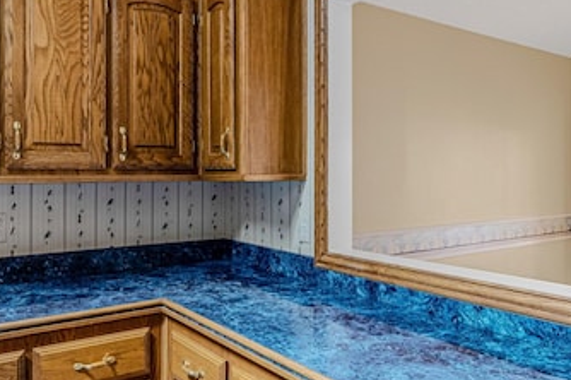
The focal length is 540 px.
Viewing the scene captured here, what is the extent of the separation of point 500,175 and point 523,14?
116 cm

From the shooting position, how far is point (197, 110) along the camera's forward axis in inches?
92.9

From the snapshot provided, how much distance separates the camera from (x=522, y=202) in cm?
431

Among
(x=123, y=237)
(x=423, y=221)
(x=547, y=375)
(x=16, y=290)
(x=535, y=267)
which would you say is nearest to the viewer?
(x=547, y=375)

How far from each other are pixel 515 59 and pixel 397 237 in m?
1.87

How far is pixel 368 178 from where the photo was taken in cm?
327

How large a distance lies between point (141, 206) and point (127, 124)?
1.77 feet

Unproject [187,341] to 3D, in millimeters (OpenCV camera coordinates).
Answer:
(-326, 496, 1761)

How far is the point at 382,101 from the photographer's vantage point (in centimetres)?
334

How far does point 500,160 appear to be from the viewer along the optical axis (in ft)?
13.6

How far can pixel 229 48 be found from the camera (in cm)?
213

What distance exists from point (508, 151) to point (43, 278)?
11.3ft

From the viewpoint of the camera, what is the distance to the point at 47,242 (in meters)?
2.29

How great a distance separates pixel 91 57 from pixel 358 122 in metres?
1.68

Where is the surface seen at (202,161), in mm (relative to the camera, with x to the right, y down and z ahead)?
(-367, -125, 2339)

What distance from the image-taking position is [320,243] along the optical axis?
87.1 inches

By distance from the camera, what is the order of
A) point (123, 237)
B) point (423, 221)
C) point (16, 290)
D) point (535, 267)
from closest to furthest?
point (16, 290) < point (123, 237) < point (423, 221) < point (535, 267)

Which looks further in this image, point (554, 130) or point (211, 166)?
point (554, 130)

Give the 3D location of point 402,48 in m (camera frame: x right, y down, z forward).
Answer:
(0.74, -0.90, 3.47)

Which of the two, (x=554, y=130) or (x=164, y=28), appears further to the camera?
(x=554, y=130)

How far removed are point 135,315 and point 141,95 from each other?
902 mm

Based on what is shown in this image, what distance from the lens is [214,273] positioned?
243cm

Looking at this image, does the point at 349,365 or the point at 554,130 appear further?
the point at 554,130
